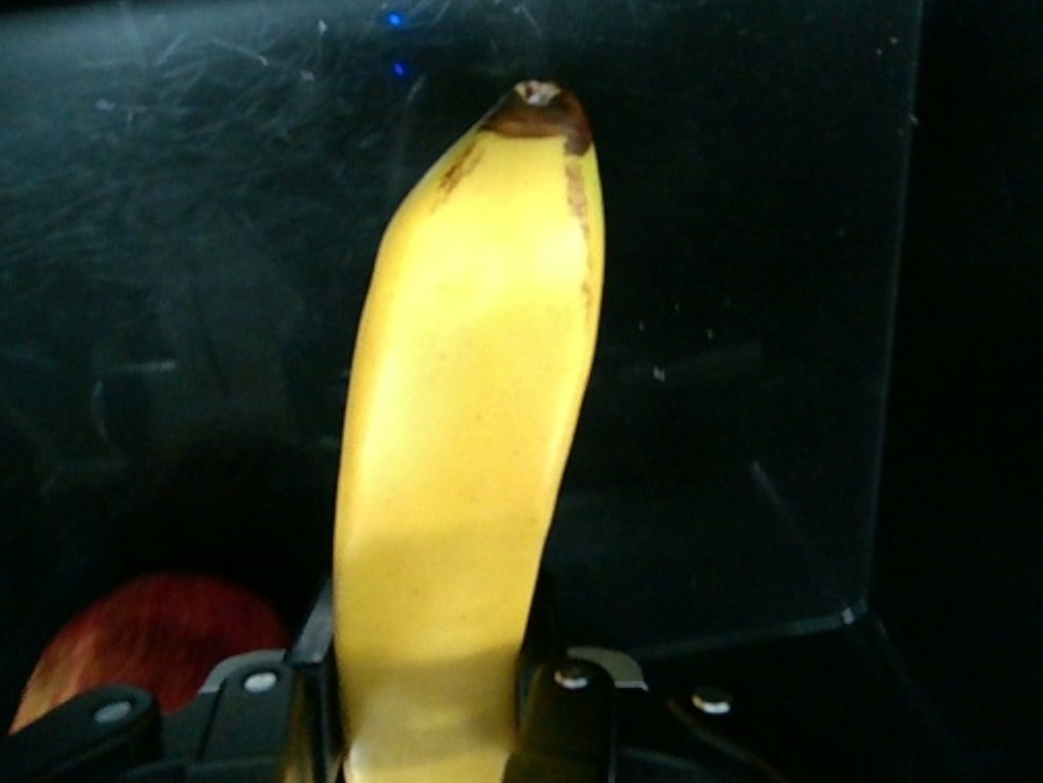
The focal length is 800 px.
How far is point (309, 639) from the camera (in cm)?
13.2
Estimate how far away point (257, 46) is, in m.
0.175
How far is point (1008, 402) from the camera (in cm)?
18.1
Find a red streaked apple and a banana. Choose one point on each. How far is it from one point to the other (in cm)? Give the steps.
Red streaked apple: pixel (158, 634), depth: about 19.5 cm
Banana: pixel (485, 299), depth: about 10.4 cm
Offset across the image: about 11.3 cm
Depth offset = 19.5 - 10.4 = 9.1 cm
Distance = sqrt(offset across the image^2 + depth offset^2) = sqrt(11.3^2 + 9.1^2) = 14.5 cm
